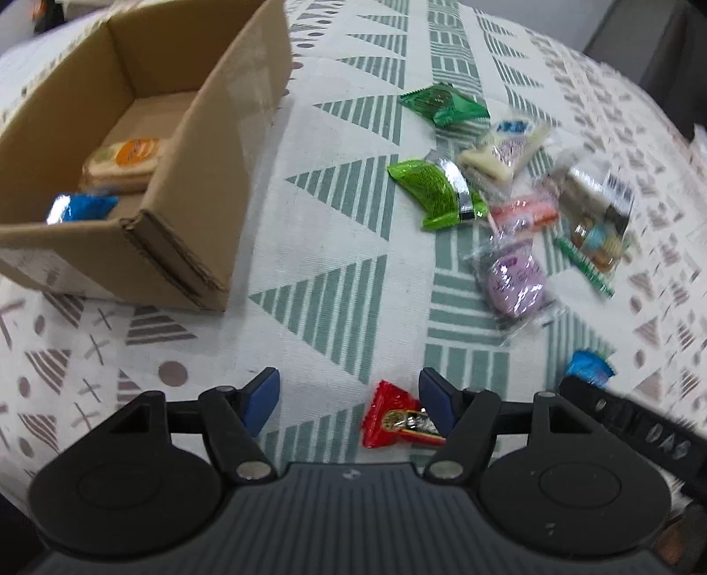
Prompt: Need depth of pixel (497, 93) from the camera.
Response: Approximately 272 mm.

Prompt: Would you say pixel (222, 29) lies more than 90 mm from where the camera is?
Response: Yes.

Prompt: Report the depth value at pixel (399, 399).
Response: Approximately 158 mm.

